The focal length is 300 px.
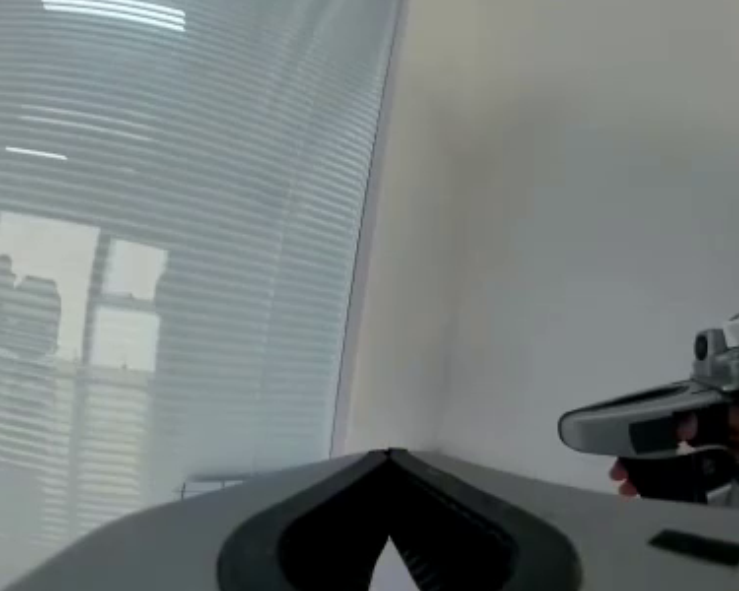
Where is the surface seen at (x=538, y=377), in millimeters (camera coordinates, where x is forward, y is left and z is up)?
(528, -337, -161)

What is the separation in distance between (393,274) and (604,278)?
0.42m

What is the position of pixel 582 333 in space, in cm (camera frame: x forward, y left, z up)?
(47.8, -39.5, -6.9)

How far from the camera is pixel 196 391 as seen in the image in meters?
0.46

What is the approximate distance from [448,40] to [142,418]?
128.2 centimetres

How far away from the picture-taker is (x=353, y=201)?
0.62 m

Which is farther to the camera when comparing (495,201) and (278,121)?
(495,201)

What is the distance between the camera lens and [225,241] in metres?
0.50

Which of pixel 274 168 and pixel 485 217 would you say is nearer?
pixel 274 168

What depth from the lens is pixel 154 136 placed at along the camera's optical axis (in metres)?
0.43

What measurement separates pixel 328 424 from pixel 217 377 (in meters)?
0.24

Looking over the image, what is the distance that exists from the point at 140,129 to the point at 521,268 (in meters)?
0.80

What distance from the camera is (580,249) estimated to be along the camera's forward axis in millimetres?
514

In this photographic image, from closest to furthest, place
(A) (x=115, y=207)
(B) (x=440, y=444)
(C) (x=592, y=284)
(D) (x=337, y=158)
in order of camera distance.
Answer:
1. (A) (x=115, y=207)
2. (C) (x=592, y=284)
3. (D) (x=337, y=158)
4. (B) (x=440, y=444)

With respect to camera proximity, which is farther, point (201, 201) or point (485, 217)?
point (485, 217)

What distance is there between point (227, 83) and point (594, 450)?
0.74 metres

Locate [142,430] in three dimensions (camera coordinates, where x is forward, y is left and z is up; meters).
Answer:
(0.411, 0.390, -0.226)

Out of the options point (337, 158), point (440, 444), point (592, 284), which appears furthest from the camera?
point (440, 444)

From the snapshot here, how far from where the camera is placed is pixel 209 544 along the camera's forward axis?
0.05m

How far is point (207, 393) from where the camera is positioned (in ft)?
1.55

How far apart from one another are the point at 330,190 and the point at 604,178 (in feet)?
1.85

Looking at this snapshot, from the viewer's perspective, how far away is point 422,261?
27.28 inches

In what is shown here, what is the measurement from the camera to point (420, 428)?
2.205 ft
